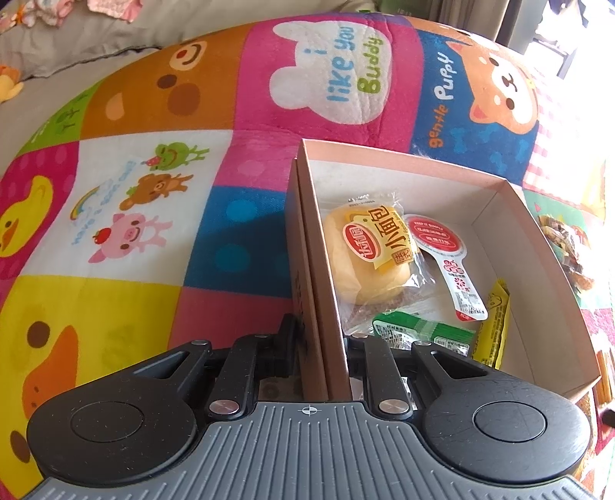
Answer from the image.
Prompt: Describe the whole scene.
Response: A black gripper is at the edge of an open box holding several packaged items, including a bun in a clear wrapper. The box sits on a colourful patchwork mat decorated with cartoon animals, and more packaged items lie at the right edge. A pale sofa-like surface with some soft items on it is in the background.

Prompt: Can you tell how far pixel (417,199) is from the camera? Reply in plain English.
Response: From the lens, pixel (417,199) is about 221 millimeters away.

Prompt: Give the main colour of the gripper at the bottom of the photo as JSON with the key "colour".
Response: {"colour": "black"}

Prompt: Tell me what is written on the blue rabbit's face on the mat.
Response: The rabbit's face is white, not blue, and it reads "i like you Buddy".

Prompt: what is distance of pixel (148,384) to the camera
Reply in plain English.
Response: Seen from the camera, pixel (148,384) lies at a depth of 62 millimeters.

